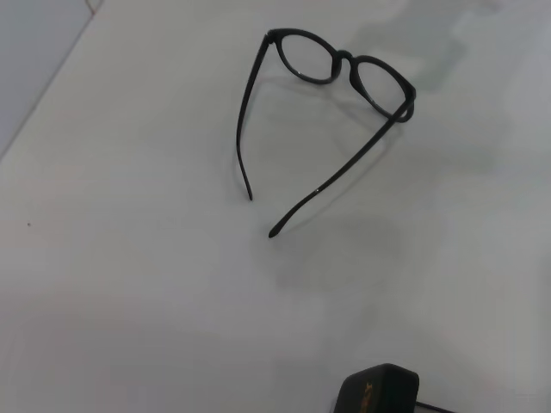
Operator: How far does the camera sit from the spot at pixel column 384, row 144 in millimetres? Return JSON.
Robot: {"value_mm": 411}
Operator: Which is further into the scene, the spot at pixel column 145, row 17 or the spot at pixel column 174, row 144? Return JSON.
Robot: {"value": "spot at pixel column 145, row 17"}
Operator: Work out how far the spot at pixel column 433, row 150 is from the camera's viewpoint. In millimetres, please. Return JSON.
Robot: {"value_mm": 399}
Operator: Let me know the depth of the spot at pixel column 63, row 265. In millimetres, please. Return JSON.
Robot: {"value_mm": 412}
